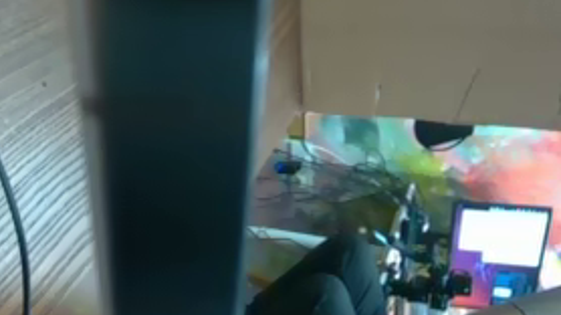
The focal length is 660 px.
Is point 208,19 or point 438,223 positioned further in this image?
point 438,223

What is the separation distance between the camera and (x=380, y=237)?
7.816 feet

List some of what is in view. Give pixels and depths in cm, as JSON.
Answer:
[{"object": "dark bar", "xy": [172, 138], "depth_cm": 4.2}]

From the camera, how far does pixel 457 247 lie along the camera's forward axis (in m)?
2.535

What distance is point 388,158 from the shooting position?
8.738 ft

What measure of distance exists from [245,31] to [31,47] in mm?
393

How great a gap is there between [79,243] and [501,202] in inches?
88.11

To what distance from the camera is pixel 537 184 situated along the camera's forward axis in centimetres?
255.9

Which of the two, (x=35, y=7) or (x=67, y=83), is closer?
(x=35, y=7)

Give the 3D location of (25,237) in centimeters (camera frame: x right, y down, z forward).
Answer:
(-17.0, 5.3, 41.5)

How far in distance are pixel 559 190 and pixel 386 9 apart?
1.890 m

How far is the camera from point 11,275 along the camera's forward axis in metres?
0.407

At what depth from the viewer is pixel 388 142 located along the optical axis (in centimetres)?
264.3

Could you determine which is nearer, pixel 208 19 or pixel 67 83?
pixel 208 19

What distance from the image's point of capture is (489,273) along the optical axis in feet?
8.389

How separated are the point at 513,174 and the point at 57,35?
7.795 feet

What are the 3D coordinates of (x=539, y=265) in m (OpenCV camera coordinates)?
(0.931, 0.395, 2.548)

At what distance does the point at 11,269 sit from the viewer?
1.332 feet
